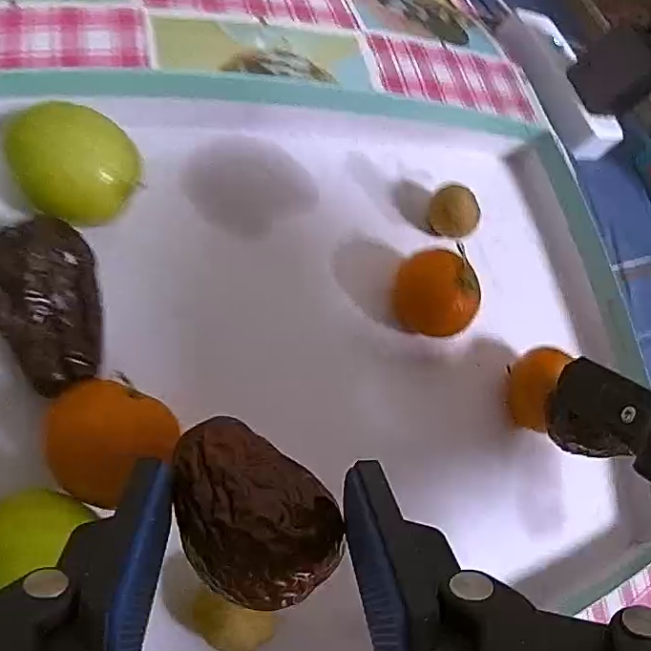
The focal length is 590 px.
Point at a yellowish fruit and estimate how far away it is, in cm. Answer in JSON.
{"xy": [232, 621], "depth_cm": 15.1}
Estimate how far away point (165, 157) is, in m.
0.224
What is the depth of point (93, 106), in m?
0.209
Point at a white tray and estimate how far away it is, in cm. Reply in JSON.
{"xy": [566, 230], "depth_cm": 28.0}
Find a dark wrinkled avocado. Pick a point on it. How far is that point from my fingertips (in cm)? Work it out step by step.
Where the fingertips would meet: pixel (248, 470), depth ≈ 13.1 cm
Dark wrinkled avocado: pixel (256, 526), depth ≈ 11.0 cm
Ahead = object depth - fingertip depth = 11.0 - 13.1 = -2.1 cm
Right of the fingertips ≈ 0.1 cm
Down from the fingertips ≈ 0.6 cm
Total distance = sqrt(ahead^2 + right^2 + down^2) = sqrt((-2.1)^2 + 0.1^2 + 0.6^2) = 2.2 cm
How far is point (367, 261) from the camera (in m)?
0.239
